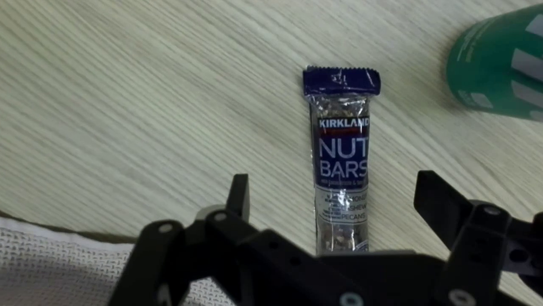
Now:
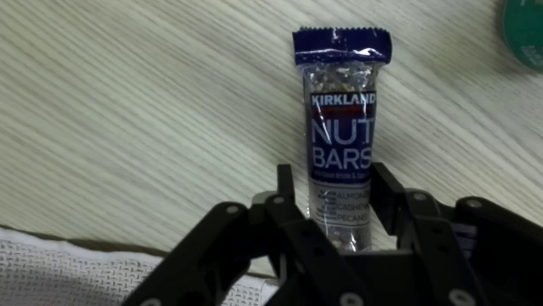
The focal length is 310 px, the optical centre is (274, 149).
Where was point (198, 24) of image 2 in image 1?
[209, 54]
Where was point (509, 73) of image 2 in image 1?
[451, 108]
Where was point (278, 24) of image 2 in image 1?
[275, 59]
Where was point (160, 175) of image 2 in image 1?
[167, 178]
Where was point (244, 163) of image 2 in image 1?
[240, 170]
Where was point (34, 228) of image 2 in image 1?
[46, 221]
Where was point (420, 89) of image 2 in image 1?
[385, 117]
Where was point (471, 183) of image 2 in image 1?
hidden
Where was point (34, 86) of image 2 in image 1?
[61, 96]
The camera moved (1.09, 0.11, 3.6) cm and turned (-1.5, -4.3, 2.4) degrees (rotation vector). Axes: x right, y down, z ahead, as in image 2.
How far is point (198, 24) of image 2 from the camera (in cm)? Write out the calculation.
Same point in image 1: (209, 54)
Lens distortion: small
With the camera's turn undone = (209, 54) rotated by (1.5, 4.3, -2.4) degrees = (228, 49)
Disparity in x = 228 − 198 = 30 px
Pixels from centre = 228 − 274 = -46 px
Depth = (focal length × move right − pixels from centre × move ahead) ÷ disparity = (310 × 1.09 − (-46) × 3.6) ÷ 30 = (337.9 − (-165.6)) ÷ 30 = 503.5 ÷ 30 = 16.8 cm
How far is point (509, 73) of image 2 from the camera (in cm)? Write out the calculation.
Same point in image 1: (451, 108)
Lens distortion: small
With the camera's turn undone = (451, 108) rotated by (1.5, 4.3, -2.4) degrees = (482, 89)
Disparity in x = 482 − 509 = -27 px
Pixels from centre = 482 − 274 = 208 px
Depth = (focal length × move right − pixels from centre × move ahead) ÷ disparity = (310 × 1.09 − 208 × 3.6) ÷ (-27) = (337.9 − 748.8) ÷ (-27) = -410.9 ÷ (-27) = 15.2 cm
